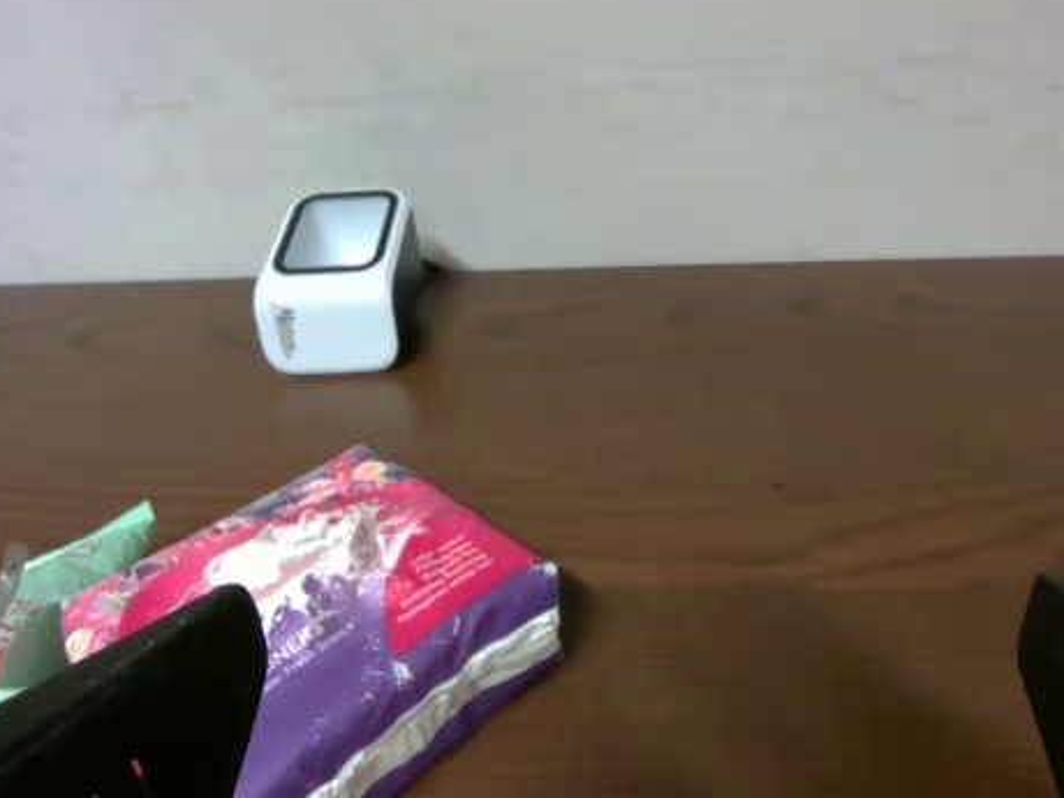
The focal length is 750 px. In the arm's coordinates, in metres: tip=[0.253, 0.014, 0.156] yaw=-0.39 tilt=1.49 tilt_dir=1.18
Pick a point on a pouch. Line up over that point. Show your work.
Pouch: pixel (361, 602)
Spot straight below the gripper: below the picture
Error right in the picture ~ -0.091 m
Error up in the picture ~ 0.104 m
Picture right, in the arm's axes = (cos(yaw), sin(yaw)) = (cos(-0.39), sin(-0.39)) = (0.925, -0.380)
Picture up, in the arm's axes = (-sin(yaw), cos(yaw)) = (0.380, 0.925)
Move = error right * picture right + error up * picture up = -0.091 * (0.925, -0.380) + 0.104 * (0.380, 0.925) = (-0.045, 0.131) m
Target = tip + move = (0.253, 0.014) + (-0.045, 0.131) = (0.208, 0.145) m
Distance to move = sqrt((-0.045)**2 + 0.131**2) = 0.139 m
Lined up to begin with (within 0.02 m)? 0.139 >= 0.02, so no
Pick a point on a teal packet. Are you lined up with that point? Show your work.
Teal packet: pixel (58, 579)
Spot straight below the gripper: below the picture
Error right in the picture ~ -0.229 m
Error up in the picture ~ 0.145 m
Picture right, in the arm's axes = (cos(yaw), sin(yaw)) = (cos(-0.39), sin(-0.39)) = (0.925, -0.380)
Picture up, in the arm's axes = (-sin(yaw), cos(yaw)) = (0.380, 0.925)
Move = error right * picture right + error up * picture up = -0.229 * (0.925, -0.380) + 0.145 * (0.380, 0.925) = (-0.157, 0.221) m
Target = tip + move = (0.253, 0.014) + (-0.157, 0.221) = (0.096, 0.235) m
Distance to move = sqrt((-0.157)**2 + 0.221**2) = 0.271 m
Lined up (within 0.02 m)? 0.271 >= 0.02, so no
